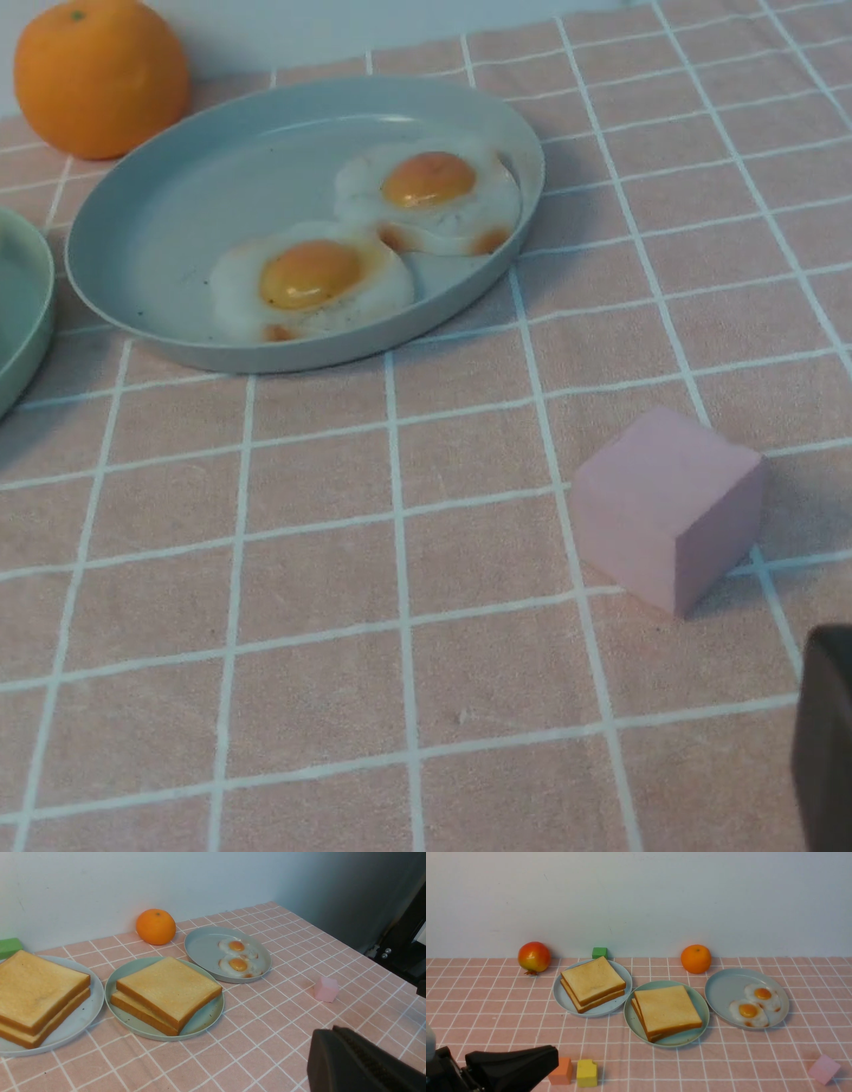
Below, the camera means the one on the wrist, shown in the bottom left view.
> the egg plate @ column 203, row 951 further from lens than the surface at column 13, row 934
Yes
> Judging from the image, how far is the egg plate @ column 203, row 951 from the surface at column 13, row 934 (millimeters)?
365 millimeters
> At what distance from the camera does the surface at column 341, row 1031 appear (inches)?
4.3 inches
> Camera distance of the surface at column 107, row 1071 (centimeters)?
40.0 centimeters
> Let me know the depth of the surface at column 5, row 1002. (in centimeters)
37.7 centimeters
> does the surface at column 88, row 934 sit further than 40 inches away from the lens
No
